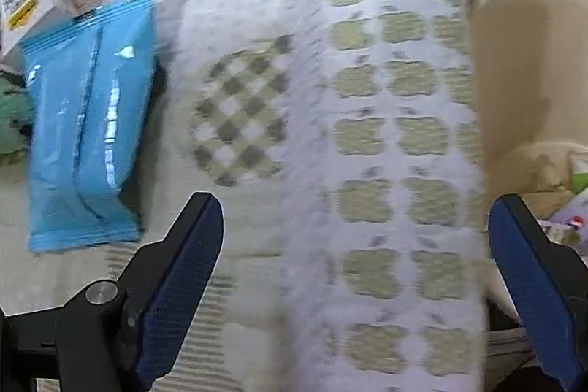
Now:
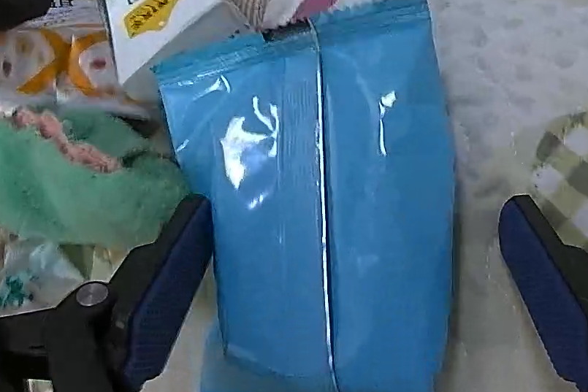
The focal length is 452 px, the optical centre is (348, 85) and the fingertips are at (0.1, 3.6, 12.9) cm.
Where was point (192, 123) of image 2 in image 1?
[34, 73]
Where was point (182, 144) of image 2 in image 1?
[28, 85]
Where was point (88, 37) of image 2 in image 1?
out of view
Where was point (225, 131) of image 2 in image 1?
[46, 77]
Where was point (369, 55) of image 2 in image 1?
[120, 26]
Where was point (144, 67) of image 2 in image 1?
[16, 45]
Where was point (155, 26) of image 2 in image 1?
[23, 23]
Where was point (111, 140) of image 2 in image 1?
out of view
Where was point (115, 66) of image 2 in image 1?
out of view
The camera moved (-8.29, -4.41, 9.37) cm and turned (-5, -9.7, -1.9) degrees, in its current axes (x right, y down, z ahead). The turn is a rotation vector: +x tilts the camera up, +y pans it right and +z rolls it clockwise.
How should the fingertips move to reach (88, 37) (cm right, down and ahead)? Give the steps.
Match in image 1: out of view, so can't triangulate
Estimated depth ~ 15.9 cm
Right of the camera ~ -10.5 cm
Down from the camera ~ -1.9 cm
Offset = (right, down, depth) - fingertips = (-10.5, -1.9, 15.9) - (0.1, 3.6, 12.9) = (-10.6, -5.5, 3.0) cm
Would closing now pinch that exact spot? no
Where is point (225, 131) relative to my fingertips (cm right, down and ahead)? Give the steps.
Match in image 1: (46, 77)
Lens distortion: too large to triangulate
Estimated depth ~ 12.2 cm
Right of the camera = (x - centre x) * depth / focal length = (225 - 348) * 12.2 / 452 = -3.3 cm
Down from the camera = (y - centre y) * depth / focal length = (131 - 85) * 12.2 / 452 = 1.2 cm
Offset = (right, down, depth) - fingertips = (-3.3, 1.2, 12.2) - (0.1, 3.6, 12.9) = (-3.4, -2.4, -0.7) cm
Would closing now pinch that exact spot? no
